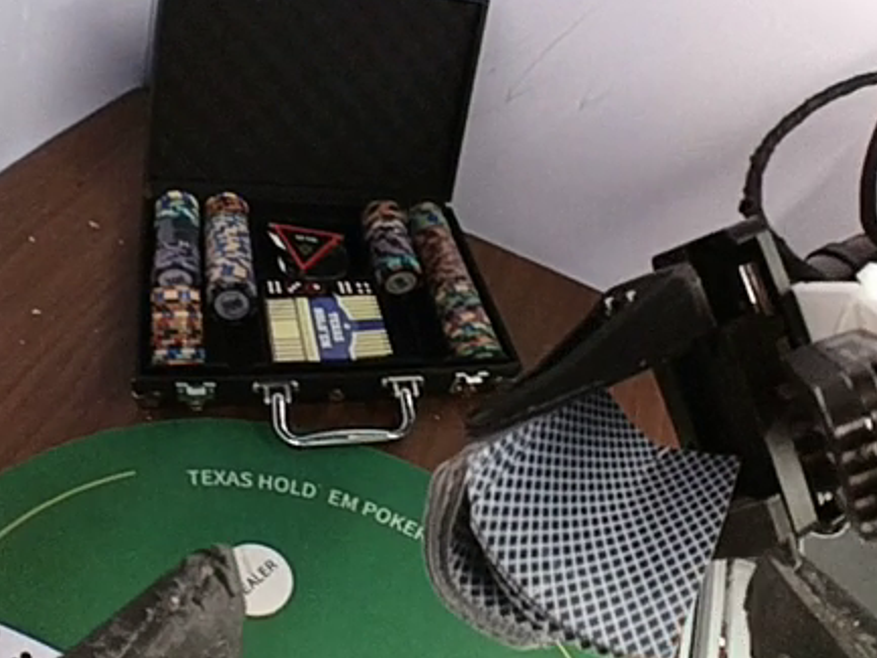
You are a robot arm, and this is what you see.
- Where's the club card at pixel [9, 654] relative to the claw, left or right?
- Left.
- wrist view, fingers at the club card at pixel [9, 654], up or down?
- Down.
